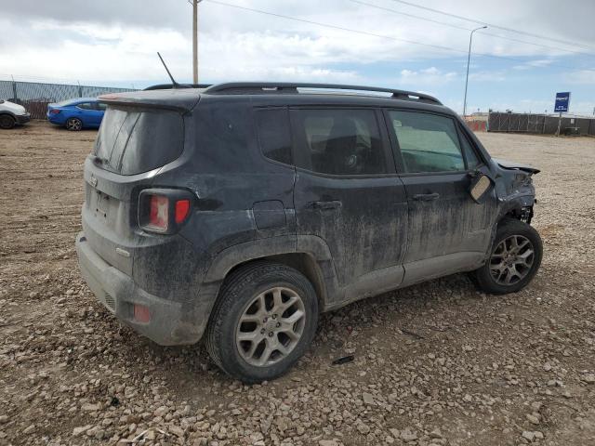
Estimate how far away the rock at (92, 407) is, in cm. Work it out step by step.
Opposite edges: (81, 406), (101, 407)
True span ≈ 11.5 cm
Span in the image = √((101 - 81)² + (407 - 406)²) = 20 px
Focal length ≈ 470 px
Distance from the camera = focal length × true span / span in the image = 470 × 11.5 / 20 = 270.2 cm
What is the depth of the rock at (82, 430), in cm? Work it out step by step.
Opposite edges: (72, 431), (91, 428)
True span ≈ 10.4 cm
Span in the image = √((91 - 72)² + (431 - 428)²) = 19 px
Distance from the camera = focal length × true span / span in the image = 470 × 10.4 / 19 = 257.3 cm
